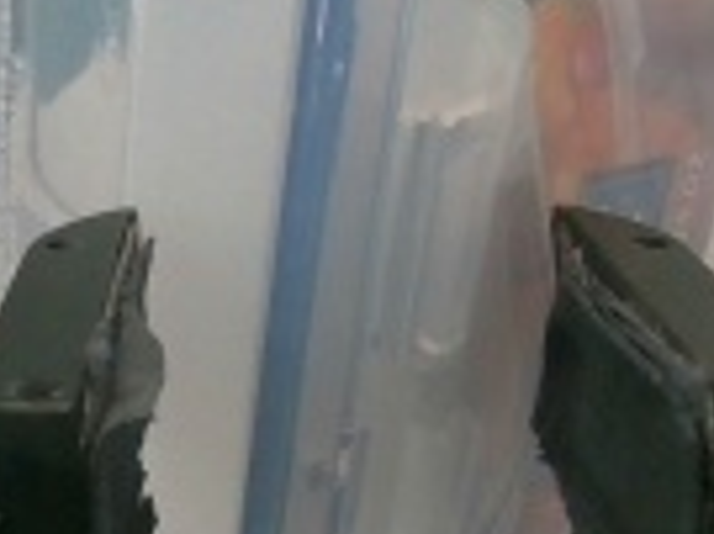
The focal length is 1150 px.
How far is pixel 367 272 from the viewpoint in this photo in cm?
9.1

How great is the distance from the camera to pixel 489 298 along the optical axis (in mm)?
102

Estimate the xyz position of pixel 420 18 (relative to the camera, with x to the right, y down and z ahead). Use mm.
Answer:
(4, -18, 85)

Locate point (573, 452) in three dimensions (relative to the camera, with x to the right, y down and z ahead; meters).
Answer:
(0.017, 0.015, 0.096)

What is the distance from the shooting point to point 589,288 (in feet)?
0.306

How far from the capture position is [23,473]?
7.0 cm

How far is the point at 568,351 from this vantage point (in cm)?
9.7

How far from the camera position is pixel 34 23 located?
0.133 m

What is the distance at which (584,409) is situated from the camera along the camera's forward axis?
9.4 cm

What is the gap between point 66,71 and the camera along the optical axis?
4.99 inches

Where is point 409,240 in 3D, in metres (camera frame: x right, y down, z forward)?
(0.004, -0.002, 0.092)

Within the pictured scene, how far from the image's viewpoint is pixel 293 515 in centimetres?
9.6
